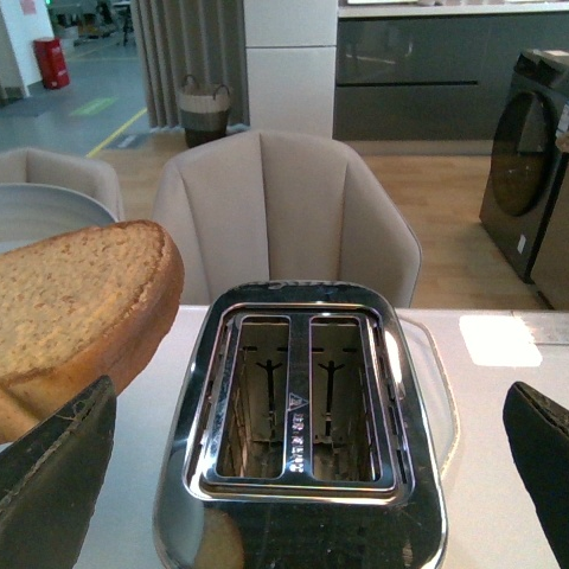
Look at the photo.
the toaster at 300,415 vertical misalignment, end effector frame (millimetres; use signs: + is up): -137
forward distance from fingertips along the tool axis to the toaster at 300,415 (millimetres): 132
